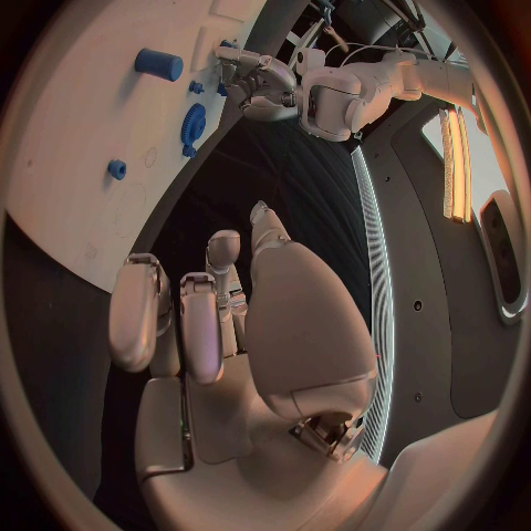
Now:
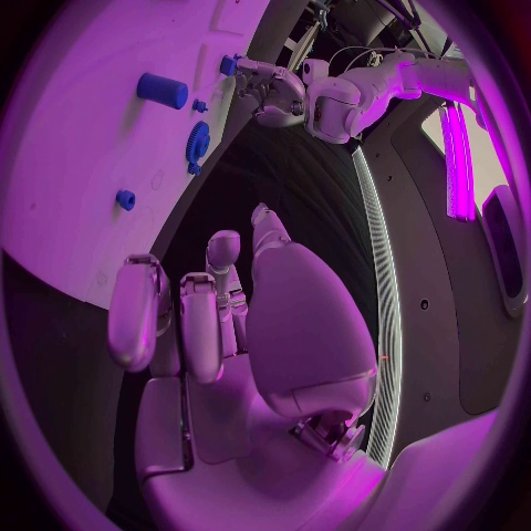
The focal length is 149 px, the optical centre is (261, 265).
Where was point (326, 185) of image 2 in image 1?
[324, 181]
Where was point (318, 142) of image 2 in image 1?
[316, 138]
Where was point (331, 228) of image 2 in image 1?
[327, 224]
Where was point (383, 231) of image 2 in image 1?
[379, 230]
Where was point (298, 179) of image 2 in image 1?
[295, 173]
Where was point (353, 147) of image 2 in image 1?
[352, 146]
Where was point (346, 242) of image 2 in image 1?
[342, 239]
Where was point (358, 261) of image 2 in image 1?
[353, 259]
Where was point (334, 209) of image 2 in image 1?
[331, 205]
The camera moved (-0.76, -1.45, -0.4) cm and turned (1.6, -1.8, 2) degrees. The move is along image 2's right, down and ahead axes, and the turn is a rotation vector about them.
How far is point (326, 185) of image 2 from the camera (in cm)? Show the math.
Match in image 1: (324, 181)
Lens distortion: too large to triangulate
Depth ≈ 120.1 cm
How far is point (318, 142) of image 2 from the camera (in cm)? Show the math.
Match in image 1: (316, 138)
Lens distortion: too large to triangulate
Depth ≈ 146.3 cm
